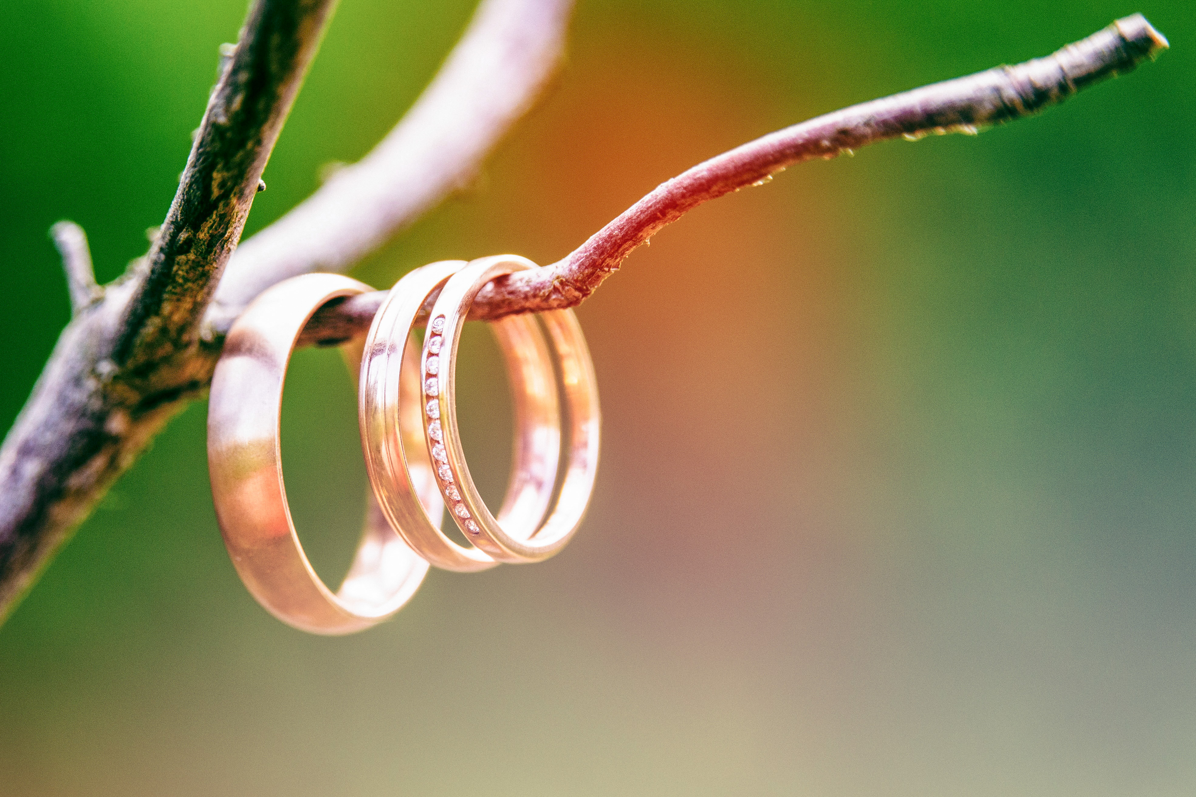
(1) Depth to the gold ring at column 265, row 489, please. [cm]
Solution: 5
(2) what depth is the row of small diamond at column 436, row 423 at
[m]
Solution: 0.05
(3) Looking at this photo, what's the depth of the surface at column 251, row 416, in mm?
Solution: 52
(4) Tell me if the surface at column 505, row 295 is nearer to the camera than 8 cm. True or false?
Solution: True.
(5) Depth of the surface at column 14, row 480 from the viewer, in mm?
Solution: 64
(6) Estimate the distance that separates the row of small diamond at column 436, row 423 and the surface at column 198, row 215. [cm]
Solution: 2
